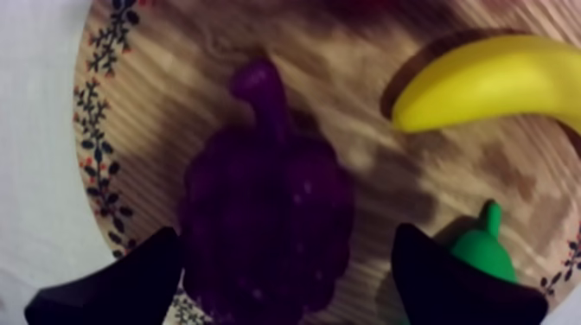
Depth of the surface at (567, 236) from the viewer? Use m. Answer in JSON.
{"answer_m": 0.142}
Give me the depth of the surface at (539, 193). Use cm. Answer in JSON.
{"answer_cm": 14.0}
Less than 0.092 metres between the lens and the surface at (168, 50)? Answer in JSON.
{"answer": false}
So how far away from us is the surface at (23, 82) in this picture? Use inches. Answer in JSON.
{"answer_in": 5.5}
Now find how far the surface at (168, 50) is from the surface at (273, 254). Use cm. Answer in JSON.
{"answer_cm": 9.4}
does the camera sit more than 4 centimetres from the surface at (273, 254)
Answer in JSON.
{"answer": true}
